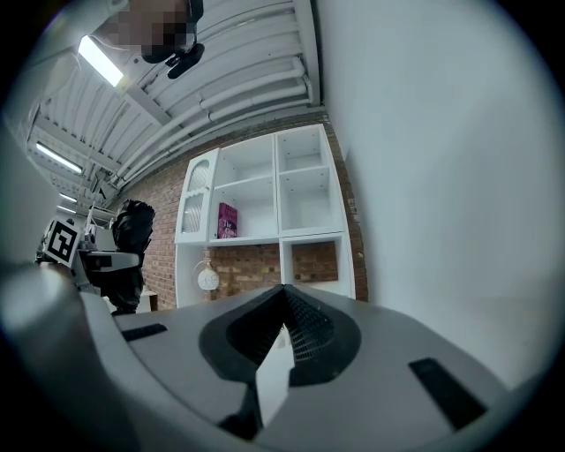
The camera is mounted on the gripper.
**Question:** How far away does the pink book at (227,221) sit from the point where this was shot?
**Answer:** 83.5 cm

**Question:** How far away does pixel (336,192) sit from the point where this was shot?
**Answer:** 58.8 cm

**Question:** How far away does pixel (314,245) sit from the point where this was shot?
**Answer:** 87.4 cm

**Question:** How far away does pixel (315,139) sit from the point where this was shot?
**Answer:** 79.7 cm

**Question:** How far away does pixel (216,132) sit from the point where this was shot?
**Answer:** 136.6 cm

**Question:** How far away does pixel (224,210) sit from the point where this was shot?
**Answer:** 81.8 cm

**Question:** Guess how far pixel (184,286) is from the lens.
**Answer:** 72.9 cm

